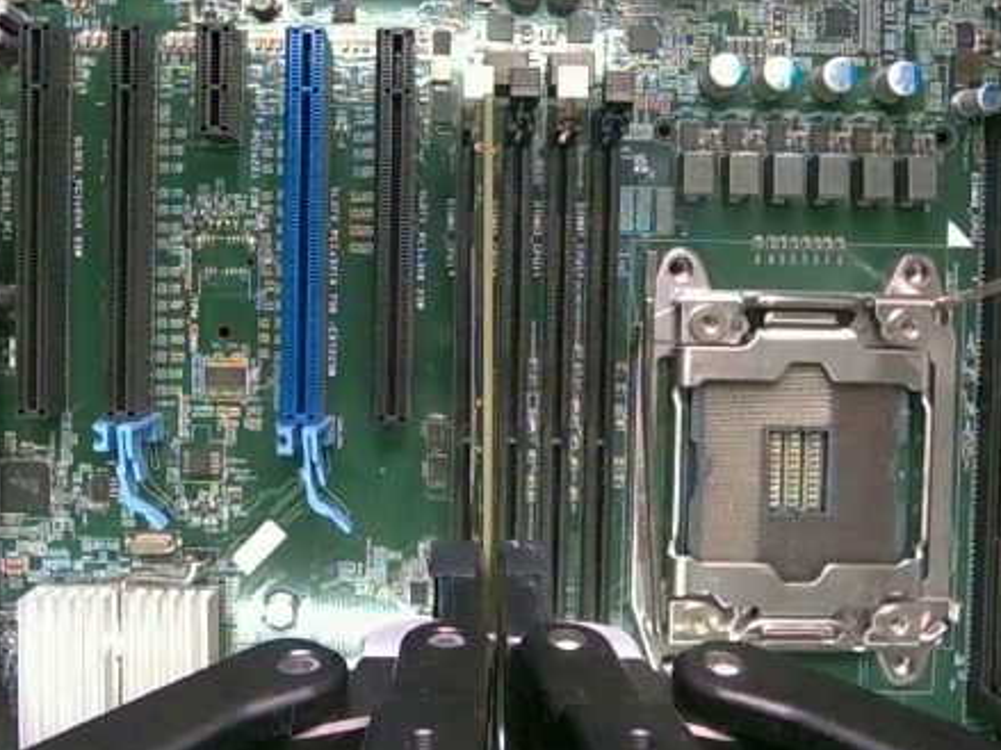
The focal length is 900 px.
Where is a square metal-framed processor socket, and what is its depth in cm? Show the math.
Pixel: (799, 427)
Edges: (802, 292), (802, 648)
Size in pixels = 648 - 292 = 356 px
Actual size: about 8.3 cm
Distance from the camera = focal length * actual size / size in pixels = 900 * 8.3 / 356 = 21.0 cm
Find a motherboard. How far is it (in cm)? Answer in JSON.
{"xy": [434, 204], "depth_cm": 21.1}
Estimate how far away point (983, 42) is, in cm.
21.0
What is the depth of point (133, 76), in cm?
20.2
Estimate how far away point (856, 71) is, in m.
0.20
